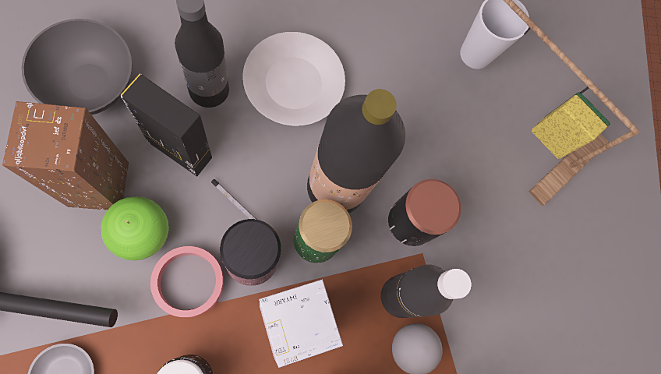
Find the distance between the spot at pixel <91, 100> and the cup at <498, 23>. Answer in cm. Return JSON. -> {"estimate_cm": 60.6}
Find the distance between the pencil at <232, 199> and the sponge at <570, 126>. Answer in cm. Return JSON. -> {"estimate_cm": 47.7}
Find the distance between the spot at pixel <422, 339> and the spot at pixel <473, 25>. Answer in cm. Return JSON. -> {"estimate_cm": 44.1}
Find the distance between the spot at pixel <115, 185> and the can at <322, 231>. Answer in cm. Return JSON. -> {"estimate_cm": 28.6}
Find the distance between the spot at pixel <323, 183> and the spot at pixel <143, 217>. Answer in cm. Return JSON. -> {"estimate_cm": 23.2}
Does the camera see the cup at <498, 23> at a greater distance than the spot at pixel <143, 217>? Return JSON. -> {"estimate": true}
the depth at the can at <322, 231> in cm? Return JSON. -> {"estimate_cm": 67.0}
